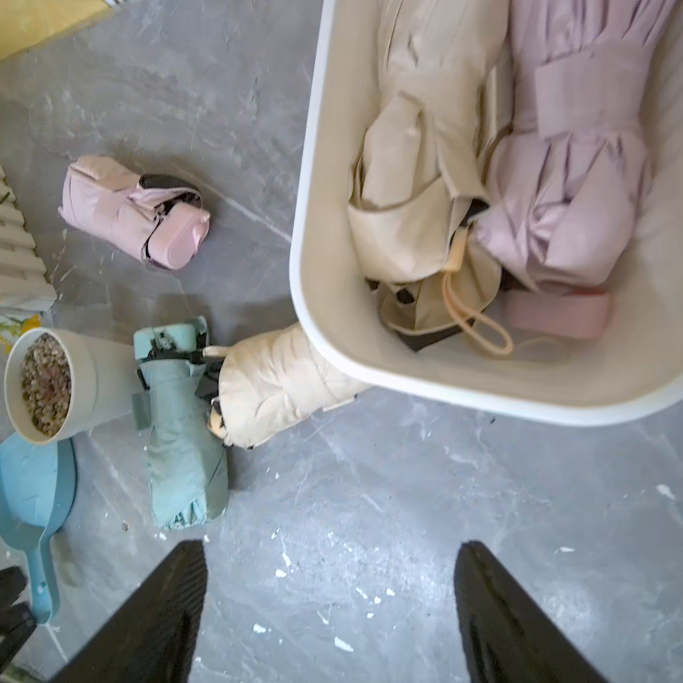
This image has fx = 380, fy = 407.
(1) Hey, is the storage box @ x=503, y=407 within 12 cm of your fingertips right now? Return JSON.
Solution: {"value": true}
